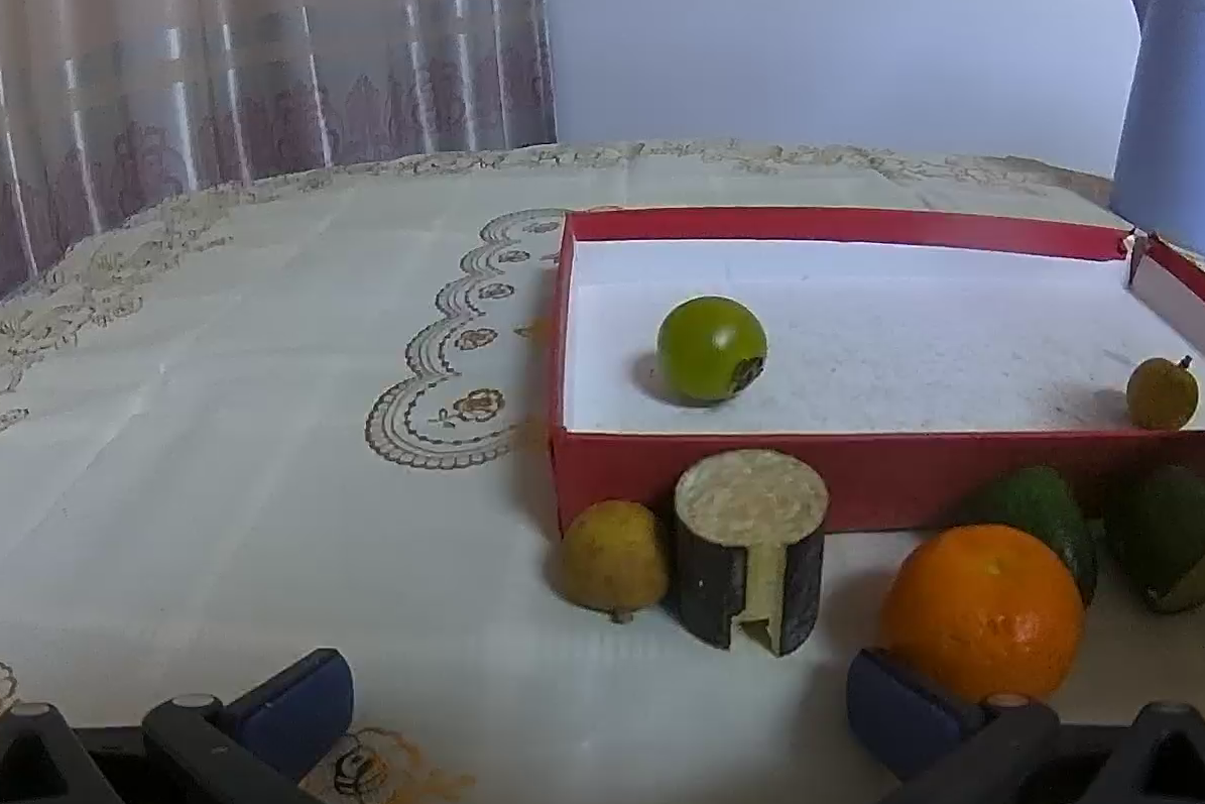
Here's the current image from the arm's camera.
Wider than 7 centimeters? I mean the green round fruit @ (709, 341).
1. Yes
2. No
2
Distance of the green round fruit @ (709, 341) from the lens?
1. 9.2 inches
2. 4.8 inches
1
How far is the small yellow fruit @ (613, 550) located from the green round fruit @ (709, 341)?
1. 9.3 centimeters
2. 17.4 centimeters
1
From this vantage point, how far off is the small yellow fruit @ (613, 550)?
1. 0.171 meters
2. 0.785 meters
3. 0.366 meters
1
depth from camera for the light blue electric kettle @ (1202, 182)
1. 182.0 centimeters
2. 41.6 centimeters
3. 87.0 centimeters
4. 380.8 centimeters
2
